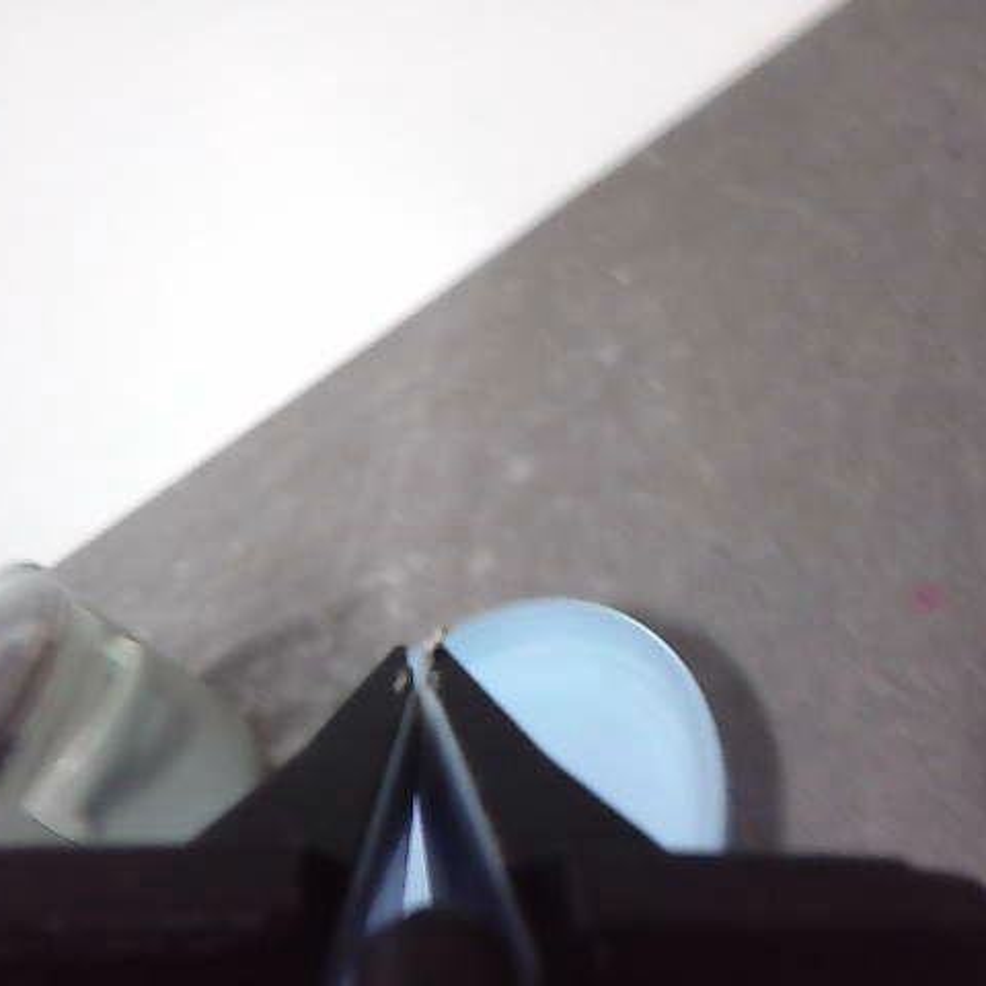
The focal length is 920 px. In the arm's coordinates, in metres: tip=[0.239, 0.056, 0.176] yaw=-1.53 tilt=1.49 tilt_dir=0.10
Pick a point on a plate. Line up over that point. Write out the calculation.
Plate: pixel (629, 711)
Spot straight below the gripper: below the image
Gap right in the image ≈ -0.020 m
Gap up in the image ≈ 0.150 m
Image right, in the arm's axes = (cos(yaw), sin(yaw)) = (cos(-1.53), sin(-1.53)) = (0.041, -0.999)
Image up, in the arm's axes = (-sin(yaw), cos(yaw)) = (0.999, 0.041)
Move = gap right * image right + gap up * image up = -0.020 * (0.041, -0.999) + 0.150 * (0.999, 0.041) = (0.149, 0.026) m
Goal = tip + move = (0.239, 0.056) + (0.149, 0.026) = (0.388, 0.082) m
Distance to move = sqrt(0.149^2 + 0.026^2) = 0.151 m
Lined up before the move (within 0.02 m)? 0.151 >= 0.02, so no
